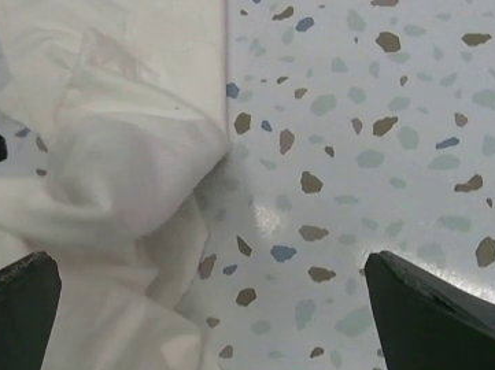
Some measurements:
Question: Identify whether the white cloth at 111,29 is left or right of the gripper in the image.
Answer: Left

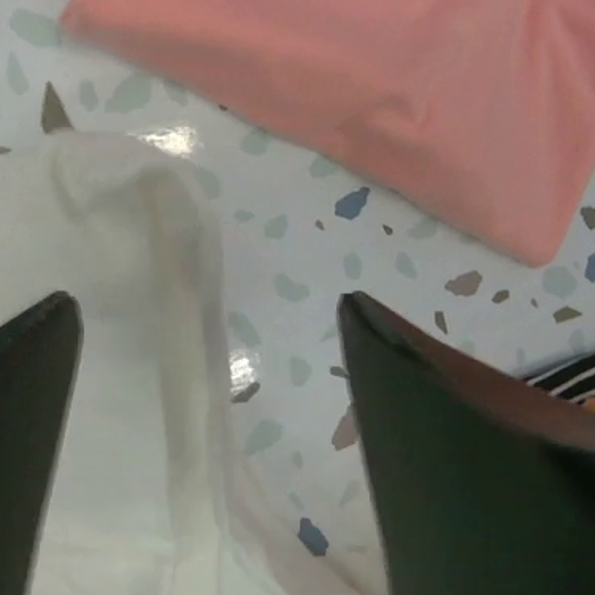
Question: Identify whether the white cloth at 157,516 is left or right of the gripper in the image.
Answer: Left

